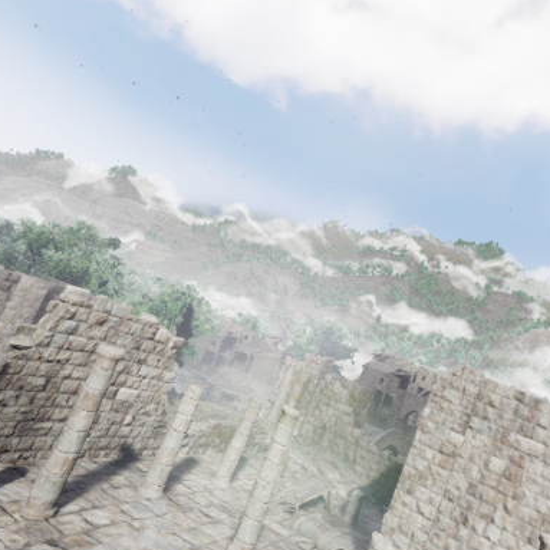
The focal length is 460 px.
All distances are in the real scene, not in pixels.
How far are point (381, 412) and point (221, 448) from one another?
195 feet

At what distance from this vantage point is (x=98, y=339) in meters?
14.9

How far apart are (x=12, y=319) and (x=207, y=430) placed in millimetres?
11938

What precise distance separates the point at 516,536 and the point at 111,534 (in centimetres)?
1025

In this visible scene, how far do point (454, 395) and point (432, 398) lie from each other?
651 millimetres

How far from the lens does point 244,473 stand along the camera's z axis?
1981 centimetres

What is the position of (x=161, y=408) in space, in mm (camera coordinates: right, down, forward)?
(-3900, 4894, 17604)

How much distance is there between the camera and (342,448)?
956 inches

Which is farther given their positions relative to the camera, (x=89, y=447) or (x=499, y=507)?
(x=89, y=447)

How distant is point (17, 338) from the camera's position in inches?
525

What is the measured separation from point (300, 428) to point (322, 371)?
3331 millimetres

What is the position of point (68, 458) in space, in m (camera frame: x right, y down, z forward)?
(-4.67, 4.34, 11.74)

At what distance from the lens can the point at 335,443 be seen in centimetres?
2457

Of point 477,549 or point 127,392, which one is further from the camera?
point 127,392

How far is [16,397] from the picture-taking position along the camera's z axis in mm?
13408

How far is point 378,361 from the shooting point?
76930mm

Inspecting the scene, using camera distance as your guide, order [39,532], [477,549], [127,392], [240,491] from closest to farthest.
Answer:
[39,532] < [477,549] < [127,392] < [240,491]

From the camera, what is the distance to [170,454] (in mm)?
14481

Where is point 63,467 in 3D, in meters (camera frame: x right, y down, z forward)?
(-4.75, 4.52, 11.70)

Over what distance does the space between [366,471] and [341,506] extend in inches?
159

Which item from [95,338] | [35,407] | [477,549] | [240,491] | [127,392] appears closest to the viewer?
[477,549]

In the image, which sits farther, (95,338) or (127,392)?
(127,392)

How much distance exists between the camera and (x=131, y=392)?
16.2 metres
